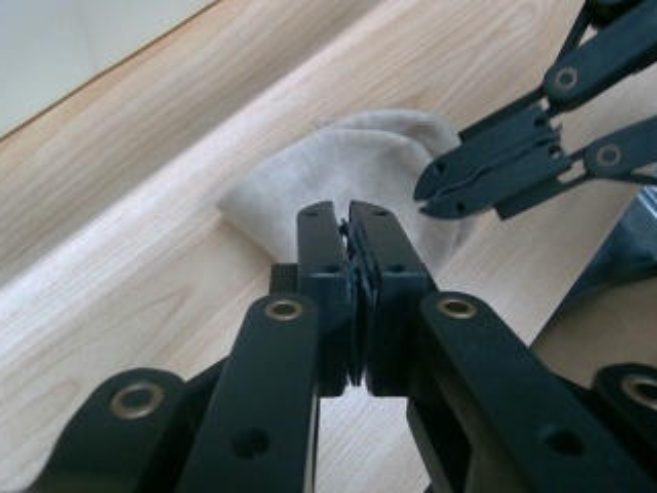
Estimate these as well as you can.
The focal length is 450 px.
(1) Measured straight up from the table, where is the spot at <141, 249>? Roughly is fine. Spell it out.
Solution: zero centimetres
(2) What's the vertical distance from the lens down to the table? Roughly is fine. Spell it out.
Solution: eighteen centimetres
